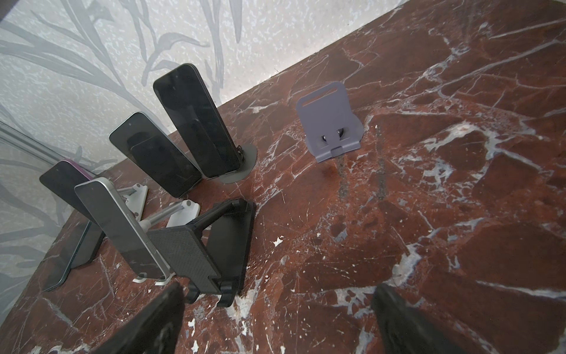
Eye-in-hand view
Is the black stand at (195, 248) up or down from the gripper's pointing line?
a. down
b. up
a. down
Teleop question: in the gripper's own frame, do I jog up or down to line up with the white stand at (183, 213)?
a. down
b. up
a. down
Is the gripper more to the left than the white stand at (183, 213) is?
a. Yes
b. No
b. No
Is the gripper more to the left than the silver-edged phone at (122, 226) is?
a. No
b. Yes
a. No
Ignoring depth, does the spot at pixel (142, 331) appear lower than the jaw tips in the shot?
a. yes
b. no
a. yes
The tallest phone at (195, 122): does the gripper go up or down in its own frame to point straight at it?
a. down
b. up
b. up
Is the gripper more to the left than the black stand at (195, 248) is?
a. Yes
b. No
b. No
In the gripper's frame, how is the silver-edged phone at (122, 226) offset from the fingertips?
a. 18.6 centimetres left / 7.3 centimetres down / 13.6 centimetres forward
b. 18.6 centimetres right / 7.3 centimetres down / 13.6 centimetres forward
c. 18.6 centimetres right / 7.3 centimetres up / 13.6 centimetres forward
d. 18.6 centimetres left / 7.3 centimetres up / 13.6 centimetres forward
a. 18.6 centimetres left / 7.3 centimetres down / 13.6 centimetres forward
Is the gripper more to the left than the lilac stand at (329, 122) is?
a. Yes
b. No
a. Yes
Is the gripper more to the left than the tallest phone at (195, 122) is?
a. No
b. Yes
a. No
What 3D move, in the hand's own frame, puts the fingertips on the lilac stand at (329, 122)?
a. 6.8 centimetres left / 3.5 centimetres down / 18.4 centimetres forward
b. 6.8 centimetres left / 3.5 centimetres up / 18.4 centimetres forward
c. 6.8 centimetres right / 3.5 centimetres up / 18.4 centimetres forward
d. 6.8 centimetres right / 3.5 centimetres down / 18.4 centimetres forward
c. 6.8 centimetres right / 3.5 centimetres up / 18.4 centimetres forward
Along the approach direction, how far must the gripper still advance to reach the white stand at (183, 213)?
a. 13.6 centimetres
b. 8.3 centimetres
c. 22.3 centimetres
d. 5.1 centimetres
c. 22.3 centimetres
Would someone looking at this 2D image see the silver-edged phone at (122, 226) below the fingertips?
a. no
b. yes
a. no
